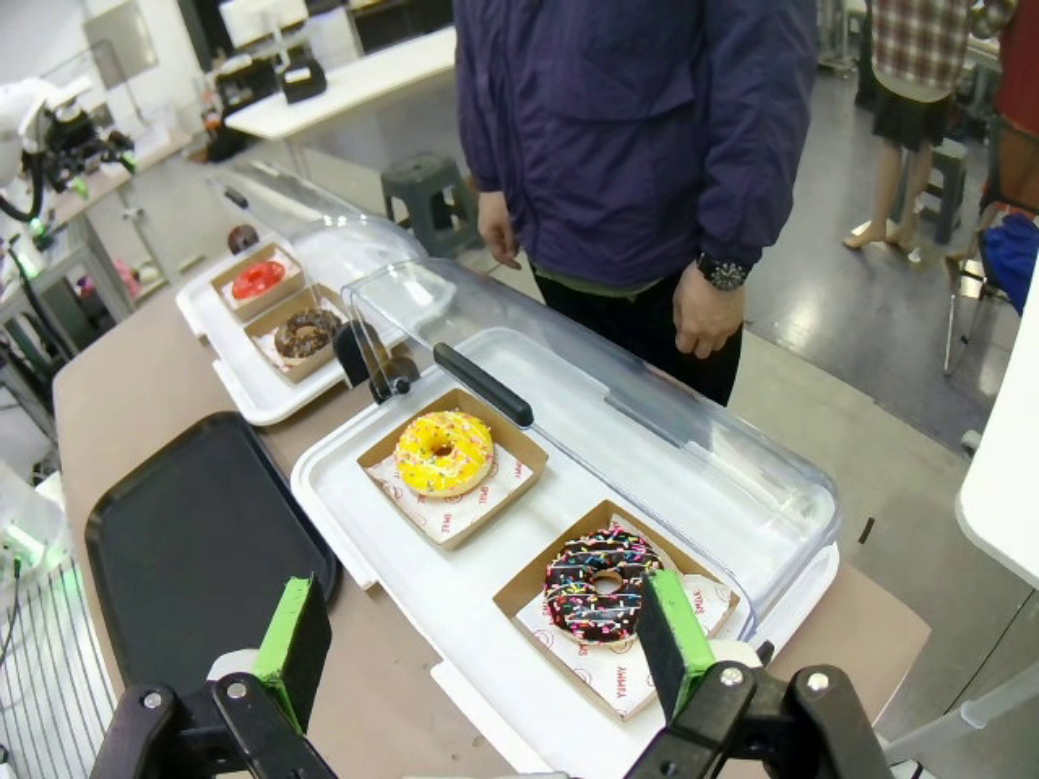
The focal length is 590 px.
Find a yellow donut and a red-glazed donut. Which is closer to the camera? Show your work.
Yellow donut: pixel (445, 450), depth ~ 56.4 cm
Red-glazed donut: pixel (257, 276), depth ~ 86.3 cm
Comparison: 56.4 < 86.3
Answer: yellow donut
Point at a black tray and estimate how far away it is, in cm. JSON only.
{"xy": [200, 536], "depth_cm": 56.1}
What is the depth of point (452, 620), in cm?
46.1
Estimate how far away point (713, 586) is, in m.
0.425
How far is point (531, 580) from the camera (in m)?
0.453
